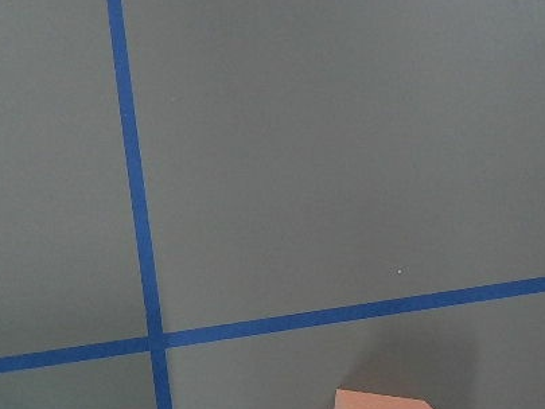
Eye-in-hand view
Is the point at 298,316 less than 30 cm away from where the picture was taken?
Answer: no
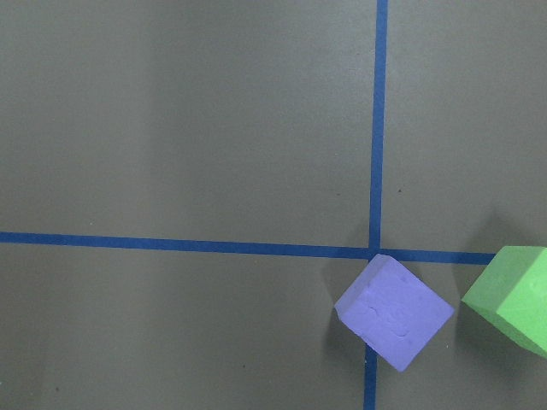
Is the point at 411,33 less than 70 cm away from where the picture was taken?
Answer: yes
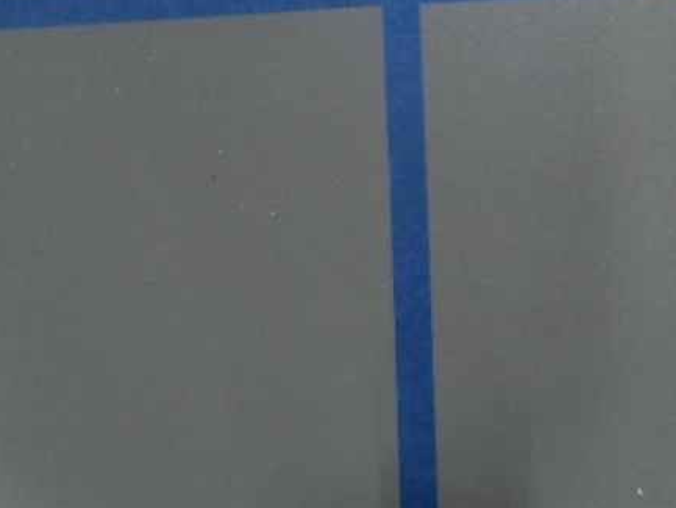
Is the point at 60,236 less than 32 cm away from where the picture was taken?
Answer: yes
